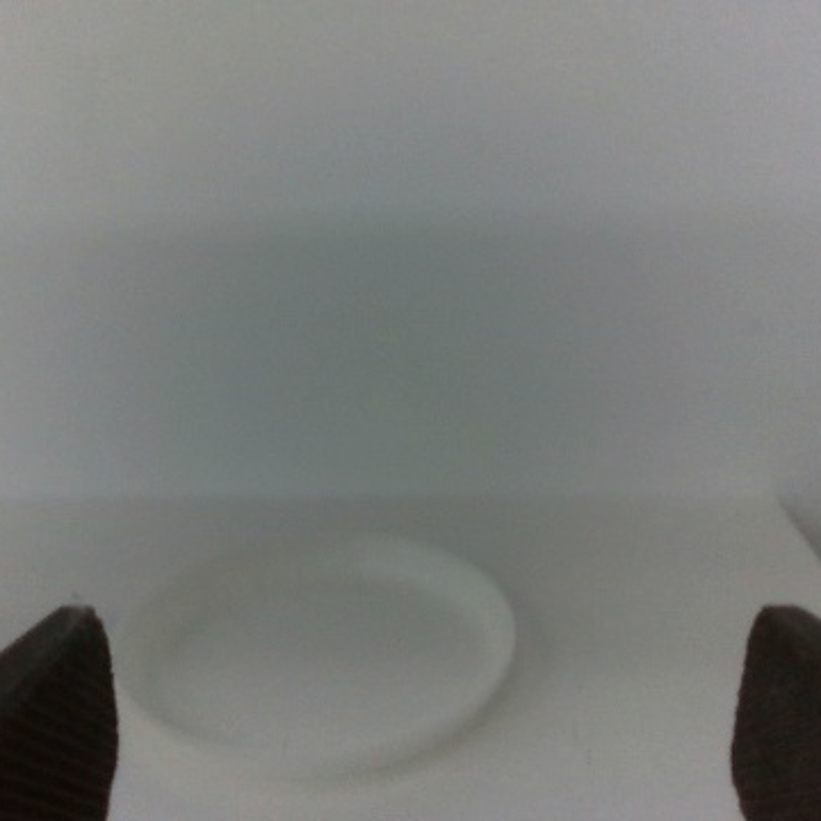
To line the gripper up with the white bowl at <324, 646>, it needs to move 3 cm left.
The gripper's remaining advance to be level with the white bowl at <324, 646> is 33 cm.
